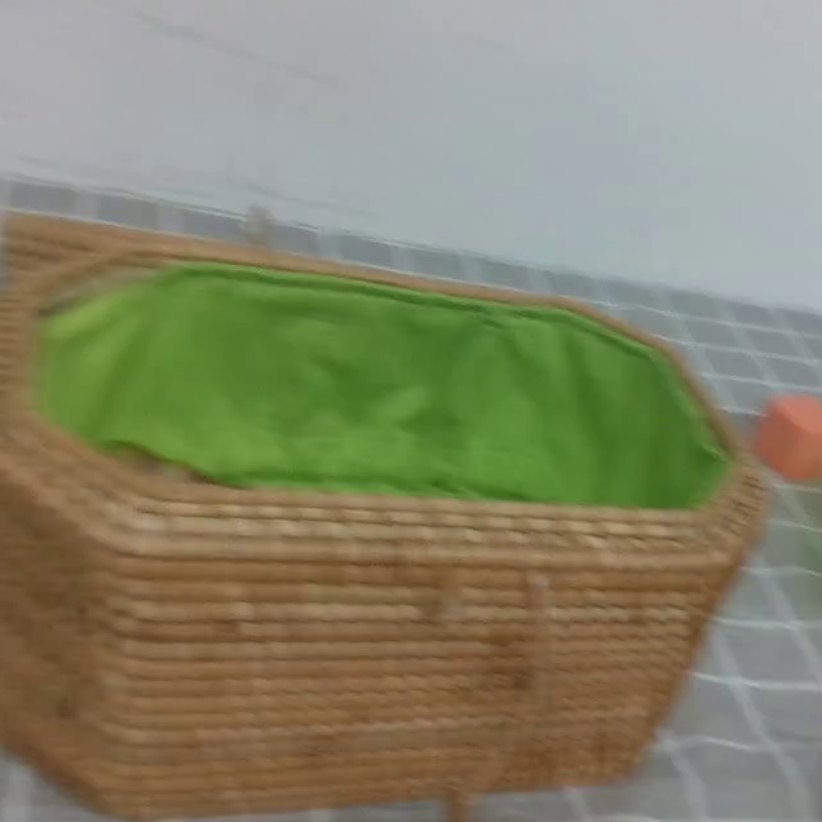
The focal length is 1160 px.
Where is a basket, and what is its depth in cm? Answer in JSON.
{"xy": [358, 621], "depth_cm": 36.9}
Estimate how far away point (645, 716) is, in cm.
44.4
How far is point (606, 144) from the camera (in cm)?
75.2
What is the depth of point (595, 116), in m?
0.740
